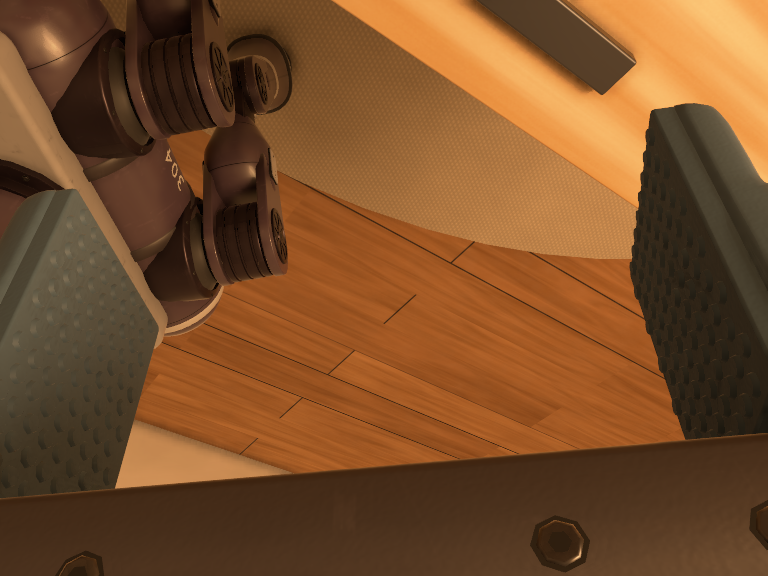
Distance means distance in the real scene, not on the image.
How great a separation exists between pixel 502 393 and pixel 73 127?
1.516 m

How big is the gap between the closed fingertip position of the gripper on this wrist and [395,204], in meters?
1.382

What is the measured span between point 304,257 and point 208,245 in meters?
0.762

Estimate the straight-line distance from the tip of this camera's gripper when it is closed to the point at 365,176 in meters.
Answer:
1.336

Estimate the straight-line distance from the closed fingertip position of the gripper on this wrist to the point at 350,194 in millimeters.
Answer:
1366

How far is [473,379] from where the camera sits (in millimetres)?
1958

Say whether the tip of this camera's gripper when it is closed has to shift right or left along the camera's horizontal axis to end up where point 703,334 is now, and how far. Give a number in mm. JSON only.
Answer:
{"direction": "right", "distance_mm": 46}

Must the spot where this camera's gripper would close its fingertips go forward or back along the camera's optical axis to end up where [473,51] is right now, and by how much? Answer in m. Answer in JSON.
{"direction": "forward", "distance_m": 0.330}

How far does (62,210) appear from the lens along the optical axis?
4.66 inches

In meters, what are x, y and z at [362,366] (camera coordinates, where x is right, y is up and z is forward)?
(-0.057, -0.209, 1.914)

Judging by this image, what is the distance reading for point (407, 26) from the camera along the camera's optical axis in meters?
0.448

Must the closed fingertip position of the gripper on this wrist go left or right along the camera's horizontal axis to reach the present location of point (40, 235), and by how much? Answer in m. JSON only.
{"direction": "left", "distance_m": 0.052}

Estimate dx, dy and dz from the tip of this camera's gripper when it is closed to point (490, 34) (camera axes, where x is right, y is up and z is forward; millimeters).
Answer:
(70, 150, 321)

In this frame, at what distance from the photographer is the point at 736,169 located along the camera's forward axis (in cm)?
9.8

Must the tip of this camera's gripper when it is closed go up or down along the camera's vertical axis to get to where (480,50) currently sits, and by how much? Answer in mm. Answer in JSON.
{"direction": "up", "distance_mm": 142}

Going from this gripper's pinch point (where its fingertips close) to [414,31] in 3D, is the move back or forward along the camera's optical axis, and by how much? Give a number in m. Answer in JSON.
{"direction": "forward", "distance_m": 0.320}

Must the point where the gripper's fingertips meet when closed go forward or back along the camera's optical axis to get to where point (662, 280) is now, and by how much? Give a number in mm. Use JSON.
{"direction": "back", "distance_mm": 18}

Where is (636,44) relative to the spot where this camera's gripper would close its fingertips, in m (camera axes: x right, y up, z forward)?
(0.164, 0.145, 0.327)

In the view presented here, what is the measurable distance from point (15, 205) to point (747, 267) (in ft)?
2.378

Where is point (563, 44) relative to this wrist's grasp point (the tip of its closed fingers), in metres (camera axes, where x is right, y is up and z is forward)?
(0.114, 0.141, 0.313)
